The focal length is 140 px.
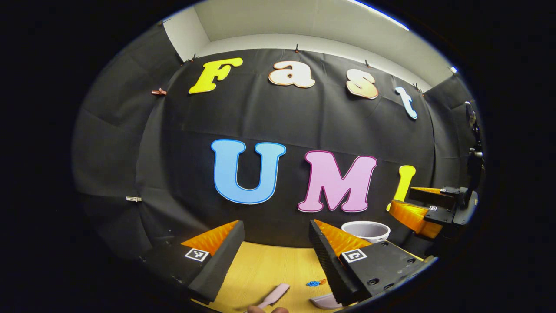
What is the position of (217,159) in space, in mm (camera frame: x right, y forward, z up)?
(-267, 572, 5)

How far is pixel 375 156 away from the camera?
0.60 m

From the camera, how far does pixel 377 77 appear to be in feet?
1.99

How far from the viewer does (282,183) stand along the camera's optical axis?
0.58 m

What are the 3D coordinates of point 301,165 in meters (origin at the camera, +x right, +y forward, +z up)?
(0.100, 0.587, -0.027)

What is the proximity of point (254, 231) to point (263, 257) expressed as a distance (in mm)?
169

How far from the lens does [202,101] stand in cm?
58.3

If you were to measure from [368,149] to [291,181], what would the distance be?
0.44 m

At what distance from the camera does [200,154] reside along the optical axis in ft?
1.88

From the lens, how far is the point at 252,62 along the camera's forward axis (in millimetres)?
607

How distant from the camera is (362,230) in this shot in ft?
1.73

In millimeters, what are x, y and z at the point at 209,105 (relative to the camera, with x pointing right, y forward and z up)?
(-343, 583, 311)

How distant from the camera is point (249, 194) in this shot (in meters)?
0.57

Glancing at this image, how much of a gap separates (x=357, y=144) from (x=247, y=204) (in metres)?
0.61

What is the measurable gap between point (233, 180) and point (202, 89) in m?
0.58

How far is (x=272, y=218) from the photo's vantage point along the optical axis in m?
0.59

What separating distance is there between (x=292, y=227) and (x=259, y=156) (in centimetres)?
40.9

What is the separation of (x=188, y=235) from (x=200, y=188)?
348mm
